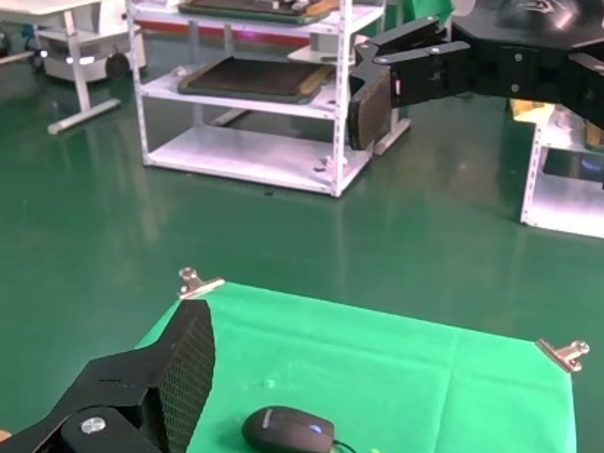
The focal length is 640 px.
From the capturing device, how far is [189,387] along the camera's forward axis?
0.140 metres

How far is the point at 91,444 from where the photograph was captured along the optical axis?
0.102m

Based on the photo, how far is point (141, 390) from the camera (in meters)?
0.121

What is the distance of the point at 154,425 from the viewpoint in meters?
0.122

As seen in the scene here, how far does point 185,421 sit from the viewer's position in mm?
135

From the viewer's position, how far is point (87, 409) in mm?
112
